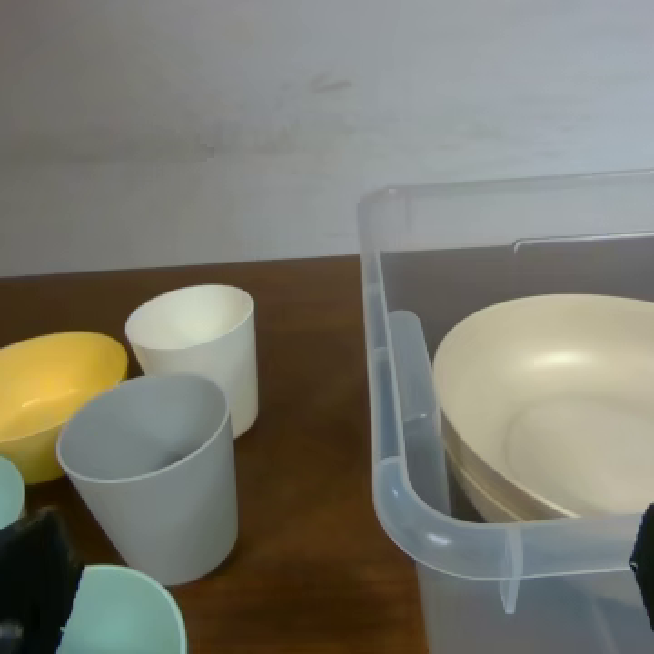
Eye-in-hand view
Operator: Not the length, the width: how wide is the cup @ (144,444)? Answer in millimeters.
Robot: 66 millimeters
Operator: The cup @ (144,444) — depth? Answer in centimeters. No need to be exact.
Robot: 30 centimeters
